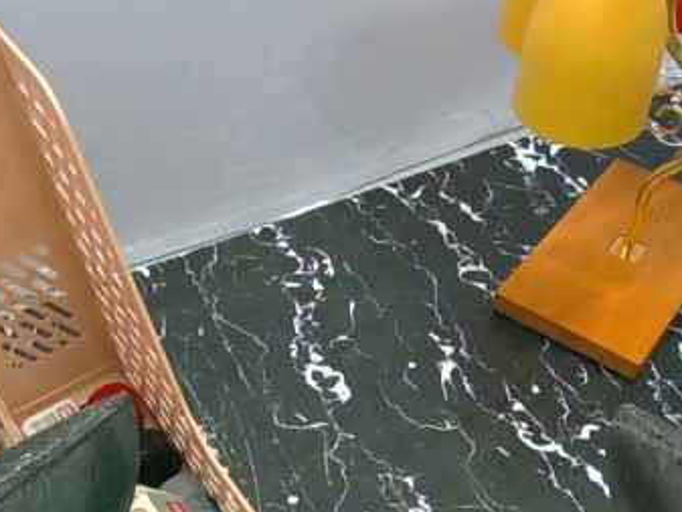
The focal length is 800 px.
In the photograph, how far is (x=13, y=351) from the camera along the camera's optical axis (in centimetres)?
51.1

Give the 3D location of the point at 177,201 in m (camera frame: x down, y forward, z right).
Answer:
(-0.045, 0.679, -0.137)

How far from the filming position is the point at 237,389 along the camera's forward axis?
569 mm

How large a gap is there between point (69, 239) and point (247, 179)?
0.236m

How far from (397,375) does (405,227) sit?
162mm

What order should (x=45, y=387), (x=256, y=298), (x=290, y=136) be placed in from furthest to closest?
(x=290, y=136)
(x=256, y=298)
(x=45, y=387)

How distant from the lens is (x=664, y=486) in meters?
0.112

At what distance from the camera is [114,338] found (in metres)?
0.541

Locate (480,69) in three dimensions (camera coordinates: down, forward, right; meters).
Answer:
(-0.173, 0.754, 0.131)

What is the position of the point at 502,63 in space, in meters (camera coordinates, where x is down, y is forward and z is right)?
(-0.181, 0.763, 0.154)

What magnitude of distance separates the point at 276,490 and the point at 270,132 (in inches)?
12.27

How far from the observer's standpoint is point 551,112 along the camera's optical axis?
458 mm

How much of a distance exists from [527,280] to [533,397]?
99 mm

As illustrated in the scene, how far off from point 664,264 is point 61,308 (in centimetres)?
44.6

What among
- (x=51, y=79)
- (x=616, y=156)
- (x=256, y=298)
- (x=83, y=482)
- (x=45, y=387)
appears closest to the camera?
(x=83, y=482)

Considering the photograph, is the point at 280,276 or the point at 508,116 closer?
the point at 280,276

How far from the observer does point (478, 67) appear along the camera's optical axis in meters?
0.753

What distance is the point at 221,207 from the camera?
69.8 cm

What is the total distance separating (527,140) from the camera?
77.7 centimetres

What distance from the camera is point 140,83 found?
0.611 meters

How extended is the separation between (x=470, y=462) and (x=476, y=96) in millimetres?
388

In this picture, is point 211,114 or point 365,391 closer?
point 365,391

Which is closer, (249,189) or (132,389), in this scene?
(132,389)
